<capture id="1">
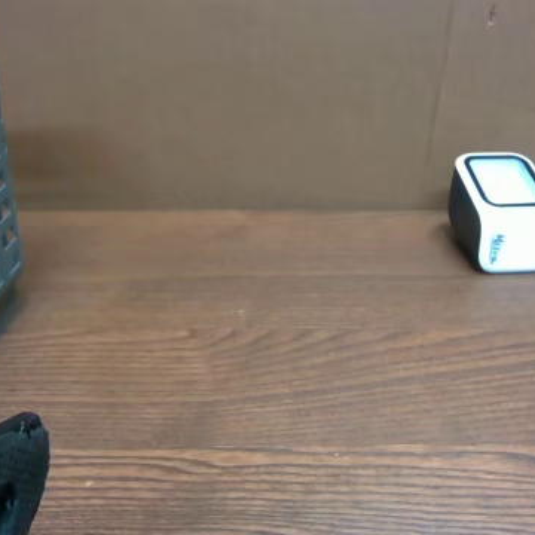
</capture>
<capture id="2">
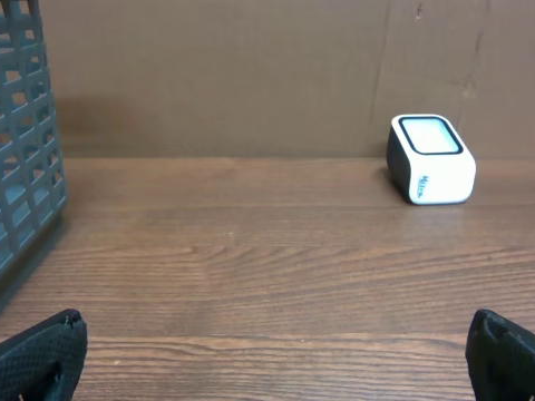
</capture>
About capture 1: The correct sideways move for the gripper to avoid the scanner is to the left.
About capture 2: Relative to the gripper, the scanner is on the right.
